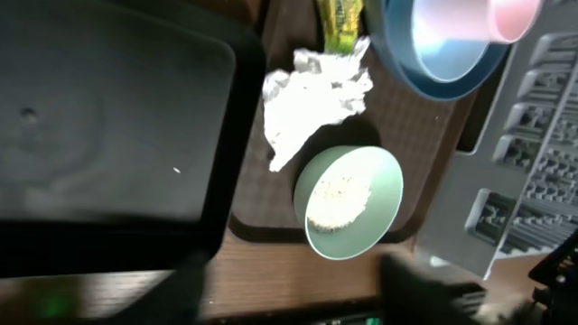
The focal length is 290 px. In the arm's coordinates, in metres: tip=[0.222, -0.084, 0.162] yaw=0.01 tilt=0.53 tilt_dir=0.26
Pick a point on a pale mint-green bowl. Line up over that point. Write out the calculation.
Pale mint-green bowl: at (354, 236)
Where the gripper would land: (187, 144)
Gap right in the picture ≈ 0.163 m
Gap up in the picture ≈ -0.121 m
Picture right, in the arm's axes = (cos(yaw), sin(yaw)) = (cos(0.01), sin(0.01)) = (1.000, 0.010)
Picture up, in the arm's axes = (-sin(yaw), cos(yaw)) = (-0.010, 1.000)
Move = gap right * picture right + gap up * picture up = 0.163 * (1.000, 0.010) + (-0.121) * (-0.010, 1.000) = (0.164, -0.119) m
Target = tip + move = (0.222, -0.084) + (0.164, -0.119) = (0.386, -0.203) m
Distance to move = sqrt(0.164^2 + (-0.119)^2) = 0.203 m
Lined up before moving (within 0.02 m)? 0.203 >= 0.02, so no
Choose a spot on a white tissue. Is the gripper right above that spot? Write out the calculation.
White tissue: at (313, 96)
Where the gripper would land: (187, 144)
Gap right in the picture ≈ 0.100 m
Gap up in the picture ≈ 0.036 m
Picture right, in the arm's axes = (cos(yaw), sin(yaw)) = (cos(0.01), sin(0.01)) = (1.000, 0.010)
Picture up, in the arm's axes = (-sin(yaw), cos(yaw)) = (-0.010, 1.000)
Move = gap right * picture right + gap up * picture up = 0.100 * (1.000, 0.010) + 0.036 * (-0.010, 1.000) = (0.100, 0.037) m
Target = tip + move = (0.222, -0.084) + (0.100, 0.037) = (0.322, -0.047) m
Distance to move = sqrt(0.100^2 + 0.037^2) = 0.107 m
Lined up (within 0.02 m)? 0.107 >= 0.02, so no
